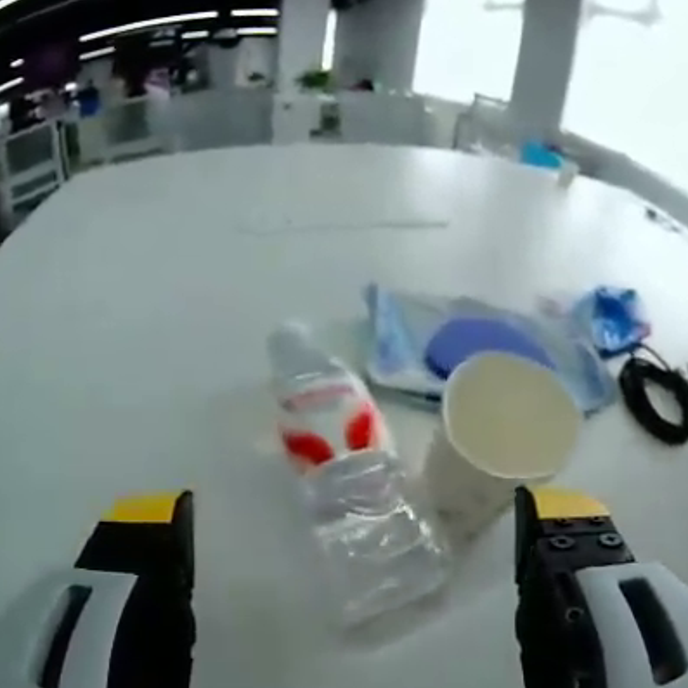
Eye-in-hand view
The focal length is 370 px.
Estimate the distance from the camera to the plastic bottle @ (349, 442). Use a full sentence.
Answer:
The plastic bottle @ (349, 442) lies at roughly 15.5 cm from the camera.
Find the depth of the white paper cup @ (506, 434). Use a full sentence.
Answer:
The estimated depth of the white paper cup @ (506, 434) from the camera is 16.7 cm.
How much jaw opening does the plastic bottle @ (349, 442) require? Use a full sentence.
Answer:
The physical width of the plastic bottle @ (349, 442) comes out to 4.5 cm.
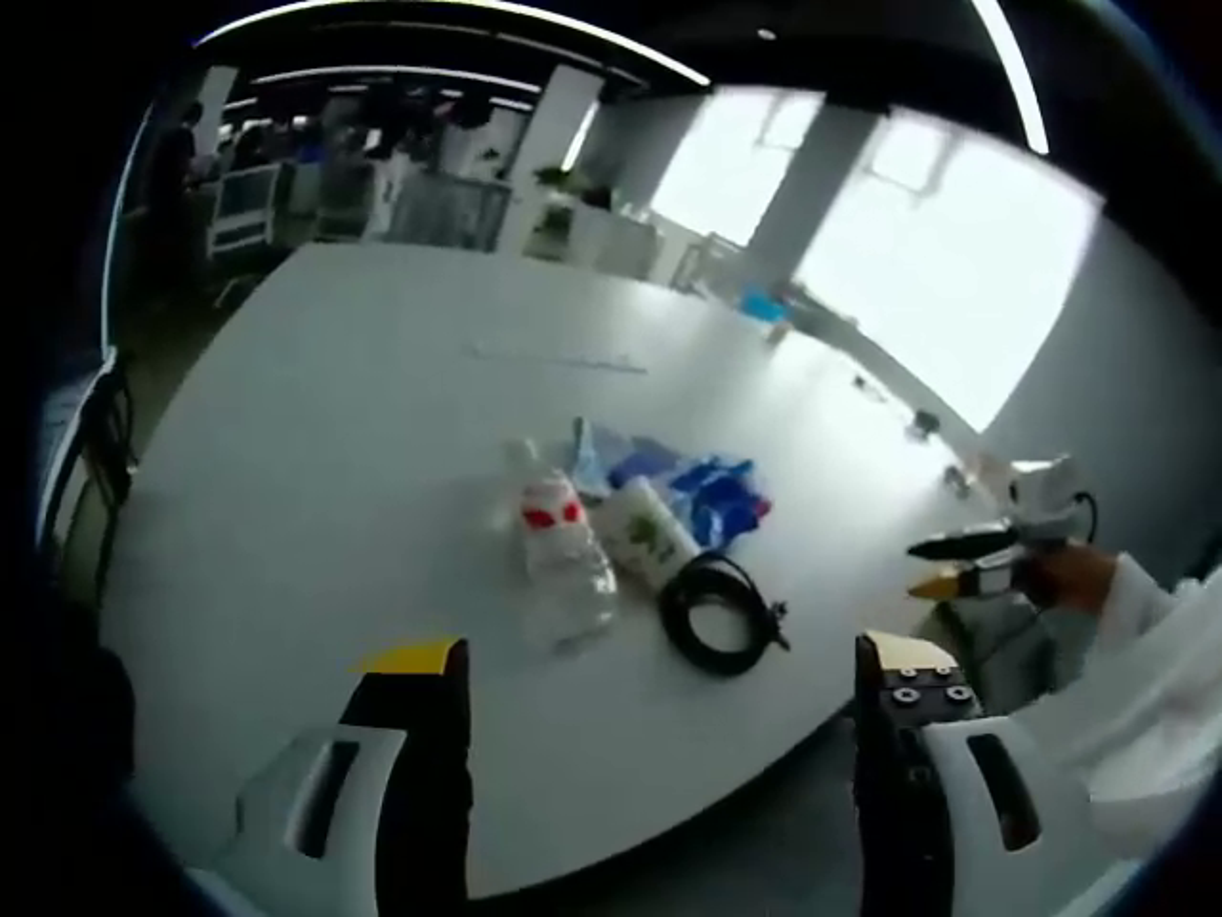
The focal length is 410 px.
Estimate the distance from the camera to the bottle @ (569, 572). Use a full sentence.
Answer:
The bottle @ (569, 572) lies at roughly 28.0 cm from the camera.
How much jaw opening does the bottle @ (569, 572) require? Use a full sentence.
Answer:
The physical width of the bottle @ (569, 572) comes out to 5.4 cm.
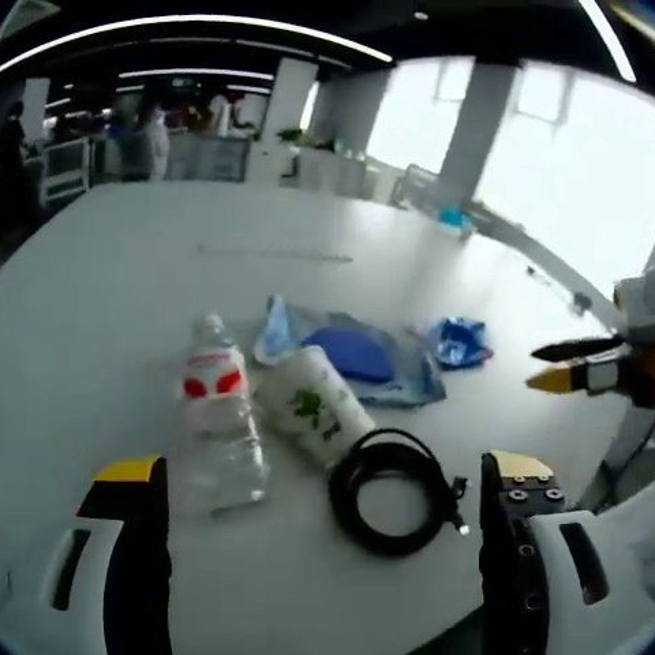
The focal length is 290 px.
Estimate the distance from the camera to the paper cup @ (307, 403). Use a full sentence.
Answer:
The paper cup @ (307, 403) lies at roughly 20.8 cm from the camera.
How much jaw opening does the paper cup @ (307, 403) require? Use a full sentence.
Answer:
The physical width of the paper cup @ (307, 403) comes out to 6.7 cm.
